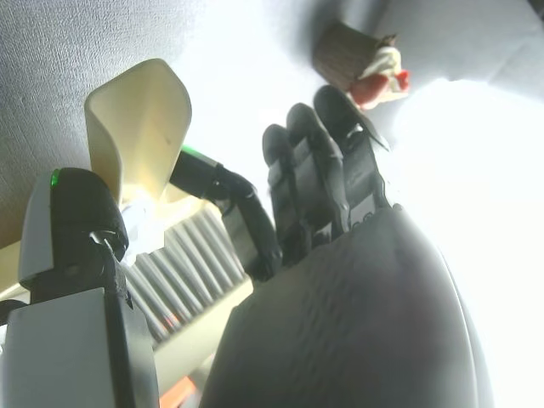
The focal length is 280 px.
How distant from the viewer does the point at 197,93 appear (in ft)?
0.565

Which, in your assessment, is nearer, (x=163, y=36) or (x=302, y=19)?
(x=163, y=36)

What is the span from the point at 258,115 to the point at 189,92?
8.0 cm

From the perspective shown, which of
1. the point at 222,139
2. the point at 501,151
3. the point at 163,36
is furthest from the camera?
the point at 501,151

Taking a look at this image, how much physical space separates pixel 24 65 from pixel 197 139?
0.108 meters

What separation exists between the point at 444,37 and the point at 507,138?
11.3 cm

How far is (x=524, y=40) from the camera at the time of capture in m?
0.214

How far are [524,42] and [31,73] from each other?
1.052ft

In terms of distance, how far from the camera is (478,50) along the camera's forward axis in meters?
0.237

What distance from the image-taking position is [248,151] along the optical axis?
267 millimetres

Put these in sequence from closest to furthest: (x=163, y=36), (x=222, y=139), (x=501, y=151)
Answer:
(x=163, y=36)
(x=222, y=139)
(x=501, y=151)

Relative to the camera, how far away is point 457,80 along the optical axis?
26.1 cm

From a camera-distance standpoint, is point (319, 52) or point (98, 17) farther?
point (319, 52)

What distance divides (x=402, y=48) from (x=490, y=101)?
0.100 meters

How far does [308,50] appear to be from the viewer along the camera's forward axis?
22.9 centimetres

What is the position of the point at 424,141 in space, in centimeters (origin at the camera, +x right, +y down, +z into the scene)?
(16.2, -8.4, 32.8)

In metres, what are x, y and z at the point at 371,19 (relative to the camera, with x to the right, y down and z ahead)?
(0.082, -0.190, 0.269)

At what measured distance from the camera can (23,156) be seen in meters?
0.124

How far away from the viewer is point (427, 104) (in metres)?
0.295

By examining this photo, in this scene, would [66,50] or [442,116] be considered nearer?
[66,50]

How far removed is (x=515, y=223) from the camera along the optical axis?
0.317 metres

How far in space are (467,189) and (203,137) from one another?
12.14 inches

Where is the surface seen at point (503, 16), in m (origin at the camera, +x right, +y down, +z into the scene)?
(0.174, -0.158, 0.216)
